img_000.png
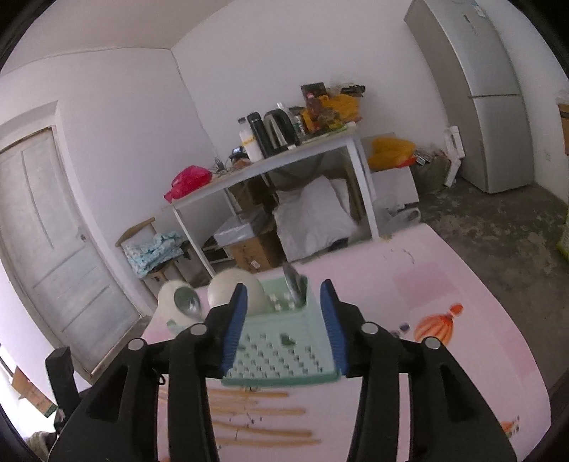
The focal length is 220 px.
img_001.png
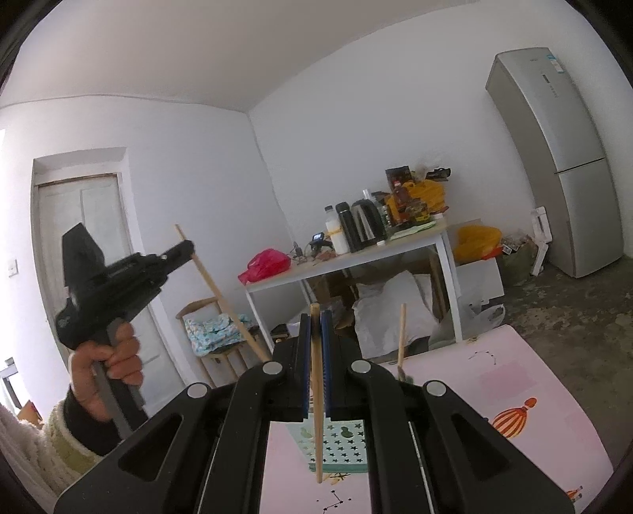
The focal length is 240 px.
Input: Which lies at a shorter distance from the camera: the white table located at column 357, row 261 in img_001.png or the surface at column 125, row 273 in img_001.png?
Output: the surface at column 125, row 273 in img_001.png
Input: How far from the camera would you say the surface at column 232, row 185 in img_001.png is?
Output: approx. 2.24m
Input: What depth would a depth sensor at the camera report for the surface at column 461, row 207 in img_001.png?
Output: approx. 1.76m
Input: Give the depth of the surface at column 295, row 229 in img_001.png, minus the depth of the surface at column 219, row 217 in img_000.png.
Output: 0.40m
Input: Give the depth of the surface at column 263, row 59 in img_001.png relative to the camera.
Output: approx. 1.85m
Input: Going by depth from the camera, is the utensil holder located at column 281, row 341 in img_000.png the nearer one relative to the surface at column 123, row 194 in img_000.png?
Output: yep
